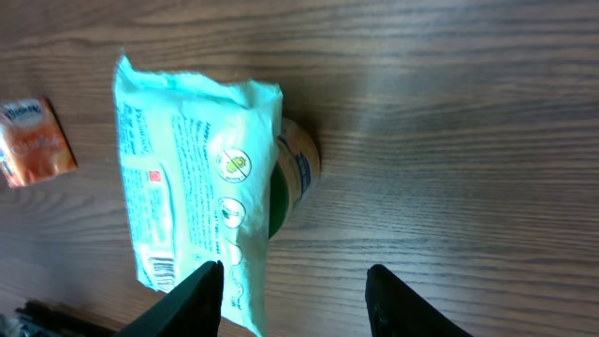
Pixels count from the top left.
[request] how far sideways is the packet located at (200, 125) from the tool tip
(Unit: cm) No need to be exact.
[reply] left: 3
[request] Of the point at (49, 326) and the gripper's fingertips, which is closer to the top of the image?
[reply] The gripper's fingertips.
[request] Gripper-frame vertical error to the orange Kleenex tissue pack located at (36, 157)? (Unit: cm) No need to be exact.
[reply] down: 4
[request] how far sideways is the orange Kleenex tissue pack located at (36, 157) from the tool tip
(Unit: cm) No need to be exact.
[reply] left: 25
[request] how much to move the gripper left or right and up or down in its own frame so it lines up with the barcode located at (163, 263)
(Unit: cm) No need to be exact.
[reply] left: 6 / down: 3
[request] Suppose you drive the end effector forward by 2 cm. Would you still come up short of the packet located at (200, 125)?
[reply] Yes.
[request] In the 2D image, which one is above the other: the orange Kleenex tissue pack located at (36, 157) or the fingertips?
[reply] The orange Kleenex tissue pack located at (36, 157).
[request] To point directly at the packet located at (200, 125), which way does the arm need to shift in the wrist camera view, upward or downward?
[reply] up
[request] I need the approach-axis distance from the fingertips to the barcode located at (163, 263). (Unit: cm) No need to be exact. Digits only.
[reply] 4
